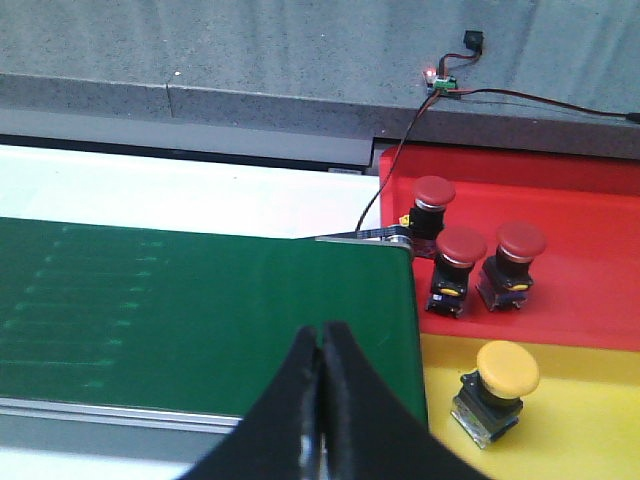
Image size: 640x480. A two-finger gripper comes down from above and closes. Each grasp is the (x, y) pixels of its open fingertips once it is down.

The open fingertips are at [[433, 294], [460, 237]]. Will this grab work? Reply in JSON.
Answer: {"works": true}

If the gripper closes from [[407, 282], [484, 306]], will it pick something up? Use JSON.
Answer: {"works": false, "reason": "slips"}

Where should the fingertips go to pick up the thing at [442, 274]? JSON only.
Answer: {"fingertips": [[418, 256], [490, 280]]}

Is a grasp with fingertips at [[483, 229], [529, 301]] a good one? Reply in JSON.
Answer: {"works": true}

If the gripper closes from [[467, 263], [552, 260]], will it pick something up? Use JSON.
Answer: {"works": false, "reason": "blocked"}

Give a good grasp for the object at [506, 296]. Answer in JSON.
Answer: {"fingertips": [[477, 234], [549, 294]]}

